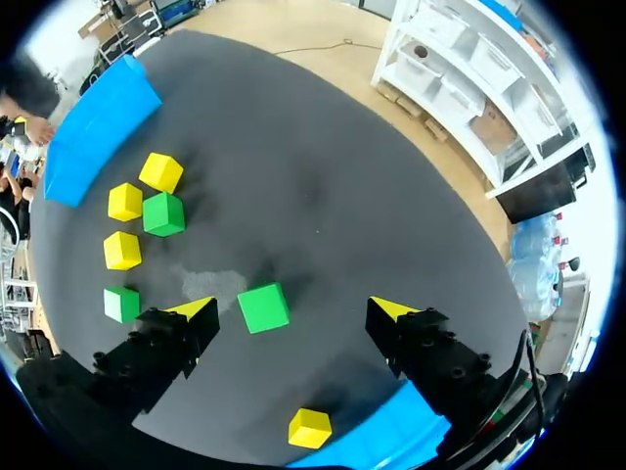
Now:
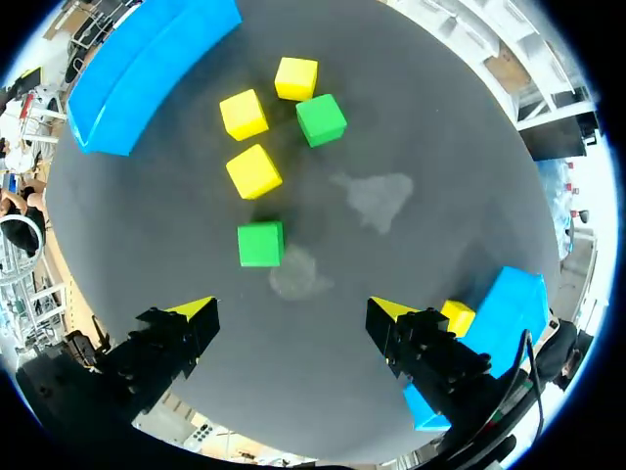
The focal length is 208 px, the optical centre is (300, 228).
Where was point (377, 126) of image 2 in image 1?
[216, 220]
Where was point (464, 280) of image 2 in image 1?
[324, 392]
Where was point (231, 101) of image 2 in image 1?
[115, 191]
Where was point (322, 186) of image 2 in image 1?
[164, 272]
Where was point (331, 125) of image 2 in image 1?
[158, 222]
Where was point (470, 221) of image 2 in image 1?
[333, 331]
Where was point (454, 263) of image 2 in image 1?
[304, 374]
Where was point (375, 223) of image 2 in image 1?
hidden
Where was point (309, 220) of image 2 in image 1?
[154, 298]
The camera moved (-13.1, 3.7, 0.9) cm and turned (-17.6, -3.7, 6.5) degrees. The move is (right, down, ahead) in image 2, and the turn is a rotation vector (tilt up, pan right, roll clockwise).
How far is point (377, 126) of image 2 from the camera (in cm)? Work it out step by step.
In image 1: (216, 220)
Lens distortion: too large to triangulate
Depth by eye ≈ 15.6 cm
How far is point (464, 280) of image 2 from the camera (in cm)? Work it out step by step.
In image 1: (324, 392)
Lens distortion: too large to triangulate
Depth by eye ≈ 16.6 cm
